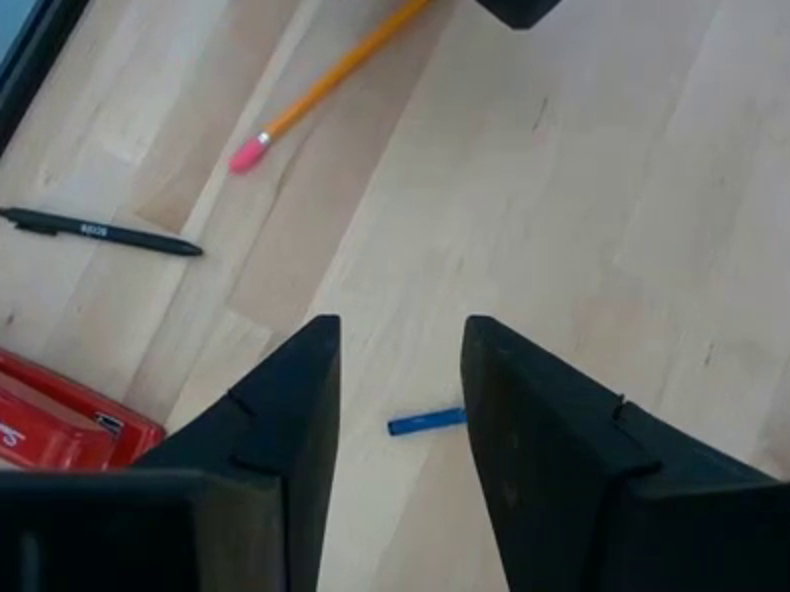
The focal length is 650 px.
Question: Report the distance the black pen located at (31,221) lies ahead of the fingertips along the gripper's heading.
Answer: About 0.297 meters along the axis.

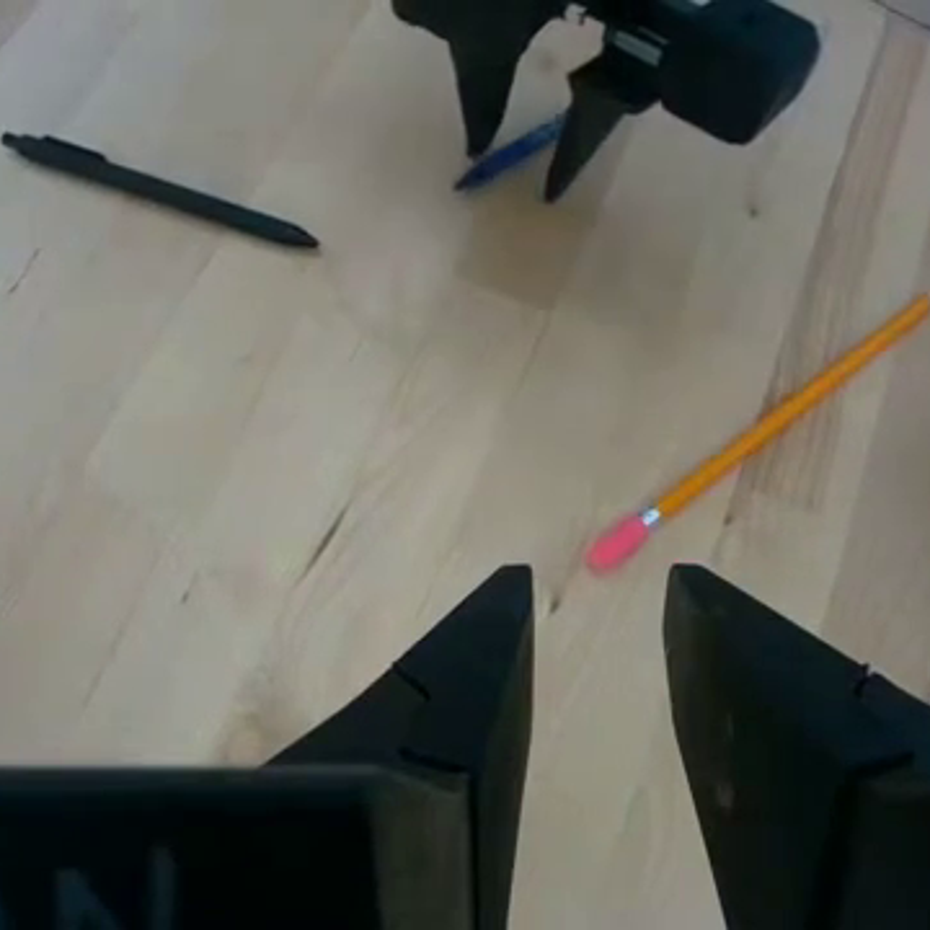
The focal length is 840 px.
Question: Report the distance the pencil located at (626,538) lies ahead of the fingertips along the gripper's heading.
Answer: About 0.191 meters along the axis.

